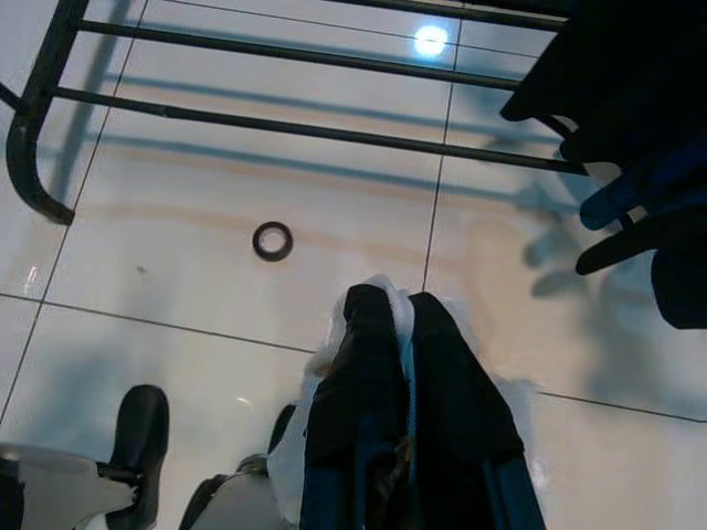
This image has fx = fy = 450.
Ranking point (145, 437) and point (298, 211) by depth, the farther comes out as point (298, 211).
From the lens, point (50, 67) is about 63.5 centimetres away.
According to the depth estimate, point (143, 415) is 57.6 centimetres from the camera.
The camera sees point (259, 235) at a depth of 66.3 centimetres.
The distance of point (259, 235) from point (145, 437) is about 30.5 centimetres.
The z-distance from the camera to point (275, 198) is 68.2 centimetres.
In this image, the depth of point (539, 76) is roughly 44.3 centimetres.
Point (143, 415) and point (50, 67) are 50.3 centimetres apart.
